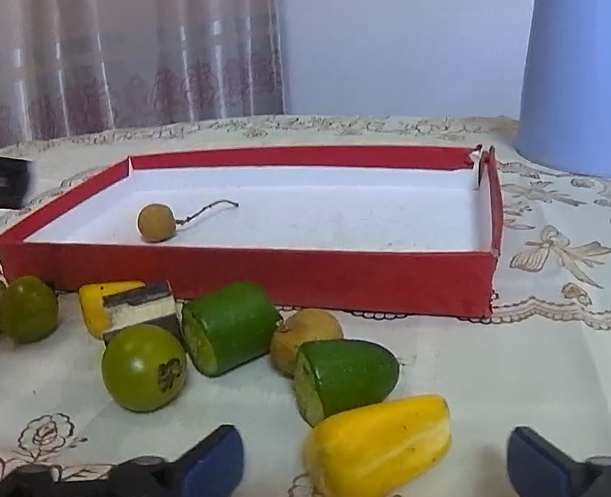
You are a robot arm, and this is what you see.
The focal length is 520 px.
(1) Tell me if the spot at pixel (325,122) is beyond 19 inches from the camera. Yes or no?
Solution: Yes
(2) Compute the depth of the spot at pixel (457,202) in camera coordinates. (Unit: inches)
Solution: Roughly 15.0 inches
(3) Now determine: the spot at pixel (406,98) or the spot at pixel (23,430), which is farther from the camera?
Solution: The spot at pixel (406,98)
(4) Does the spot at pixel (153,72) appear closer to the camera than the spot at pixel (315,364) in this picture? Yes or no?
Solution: No
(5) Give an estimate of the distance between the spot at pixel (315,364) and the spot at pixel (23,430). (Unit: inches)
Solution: Roughly 5.2 inches
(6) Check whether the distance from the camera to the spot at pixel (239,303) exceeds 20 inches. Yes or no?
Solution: No
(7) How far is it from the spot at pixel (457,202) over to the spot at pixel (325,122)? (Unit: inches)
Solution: Roughly 13.9 inches
